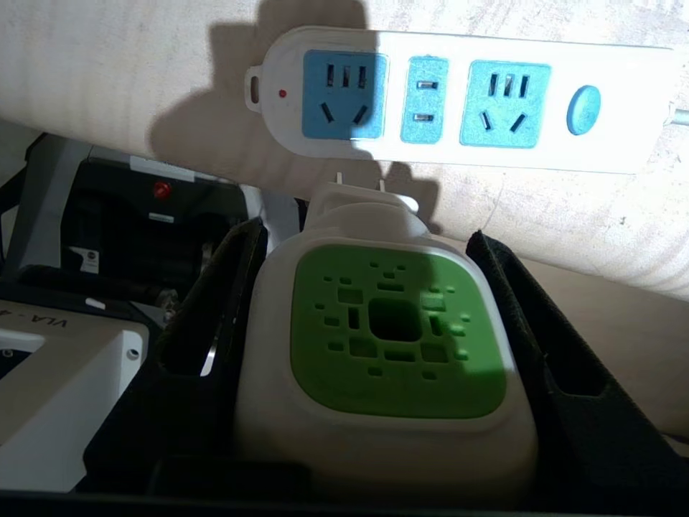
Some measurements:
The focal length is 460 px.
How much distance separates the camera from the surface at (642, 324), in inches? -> 45 in or so.
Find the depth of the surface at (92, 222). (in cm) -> Looks like 75 cm.
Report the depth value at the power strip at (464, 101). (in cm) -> Depth: 19 cm.
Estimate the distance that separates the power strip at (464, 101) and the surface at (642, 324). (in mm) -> The distance is about 1181 mm.
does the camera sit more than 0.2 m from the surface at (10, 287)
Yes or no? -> Yes.
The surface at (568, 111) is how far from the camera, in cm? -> Roughly 19 cm from the viewpoint.
